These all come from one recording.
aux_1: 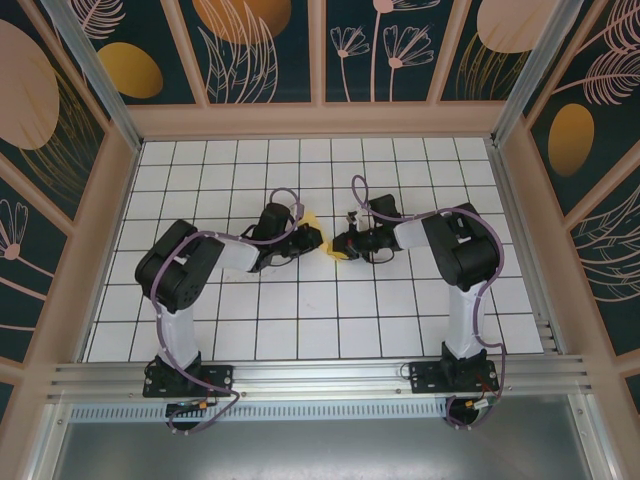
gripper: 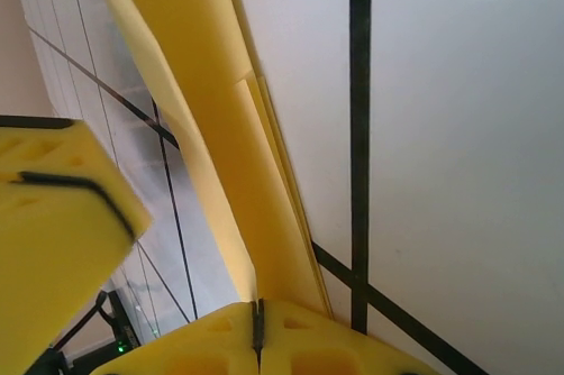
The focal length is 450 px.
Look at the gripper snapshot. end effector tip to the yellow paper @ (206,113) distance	5 cm
